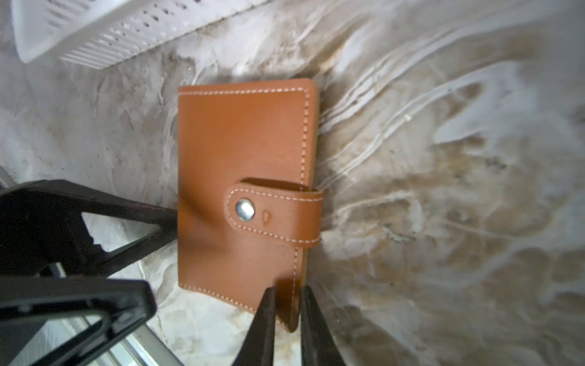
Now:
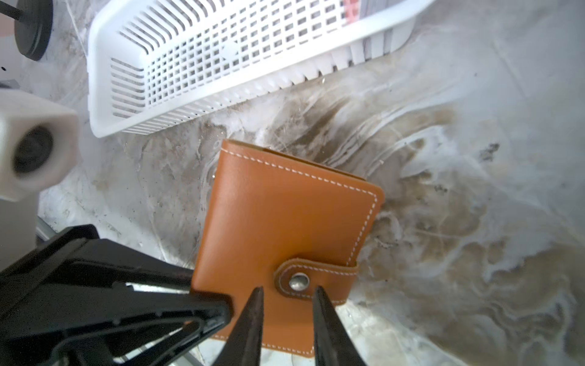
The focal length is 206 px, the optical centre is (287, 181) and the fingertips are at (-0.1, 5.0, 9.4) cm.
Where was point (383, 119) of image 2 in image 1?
[419, 49]
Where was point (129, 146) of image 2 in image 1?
[83, 85]
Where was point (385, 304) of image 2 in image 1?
[386, 314]
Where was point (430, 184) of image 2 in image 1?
[480, 155]
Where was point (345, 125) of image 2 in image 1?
[359, 59]
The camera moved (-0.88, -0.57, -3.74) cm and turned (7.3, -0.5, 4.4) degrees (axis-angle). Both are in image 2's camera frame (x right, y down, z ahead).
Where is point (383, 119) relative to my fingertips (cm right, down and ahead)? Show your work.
In image 1: (419, 49)
Lens distortion: small
Without the rotation = (419, 49) rotated by (-7.3, 0.5, -4.4) degrees = (403, 74)
Disparity in y = 74 - 119 = -45 px
Pixels from centre = 74 - 181 = -107 px
Depth = (focal length × move down - pixels from centre × move ahead) / disparity = (206 × (-0.57) - (-107) × (-3.74)) / (-45) = (-117.42 - 400.18) / (-45) = -517.6 / (-45) = 11.5 cm
Right of the camera ≈ 5.3 cm
Down from the camera ≈ -3.3 cm
From the fingertips = (right, down, depth) - fingertips = (5.3, -3.3, 11.5) - (-0.1, 5.0, 9.4) = (5.4, -8.3, 2.1) cm
Between the fingers? no
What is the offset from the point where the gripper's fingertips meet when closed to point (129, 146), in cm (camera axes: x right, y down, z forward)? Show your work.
In image 1: (83, 85)
Lens distortion: small
Without the rotation = (83, 85) rotated by (-7.3, 0.5, -4.4) degrees = (90, 131)
Disparity in x = 90 - 129 = -39 px
Pixels from centre = 90 - 287 = -197 px
Depth = (focal length × move right - pixels from centre × move ahead) / disparity = (206 × (-0.88) - (-197) × (-3.74)) / (-39) = (-181.28 - 736.78) / (-39) = -918.06 / (-39) = 23.5 cm
Right of the camera ≈ -18.2 cm
Down from the camera ≈ -3.7 cm
From the fingertips = (right, down, depth) - fingertips = (-18.2, -3.7, 23.5) - (-0.1, 5.0, 9.4) = (-18.1, -8.7, 14.1) cm
Between the fingers? no
